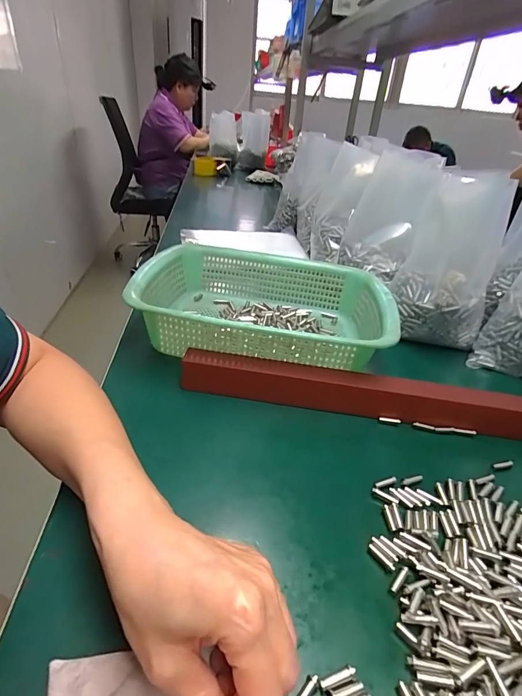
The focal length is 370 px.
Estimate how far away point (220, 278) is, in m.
0.435
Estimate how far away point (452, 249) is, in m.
0.448
